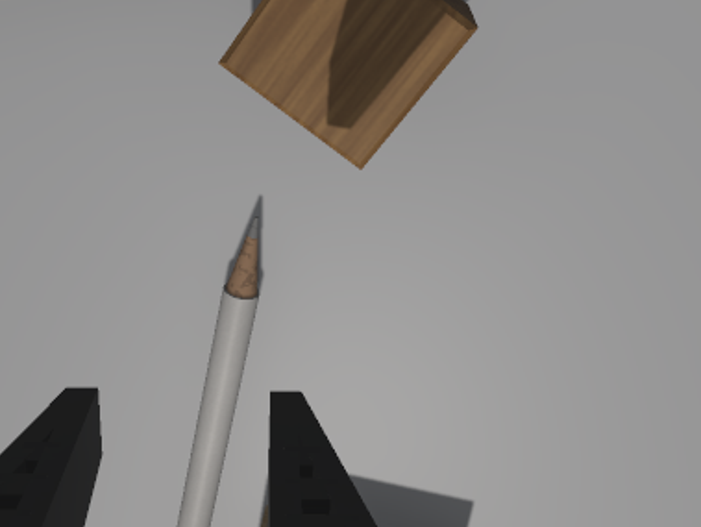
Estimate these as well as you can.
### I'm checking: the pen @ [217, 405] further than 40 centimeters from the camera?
no

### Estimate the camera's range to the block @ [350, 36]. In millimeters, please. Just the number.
136

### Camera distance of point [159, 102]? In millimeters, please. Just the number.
175

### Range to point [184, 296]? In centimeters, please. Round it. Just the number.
19

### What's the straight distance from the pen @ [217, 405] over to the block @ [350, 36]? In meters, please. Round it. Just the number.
0.10

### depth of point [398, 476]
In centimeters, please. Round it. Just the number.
21

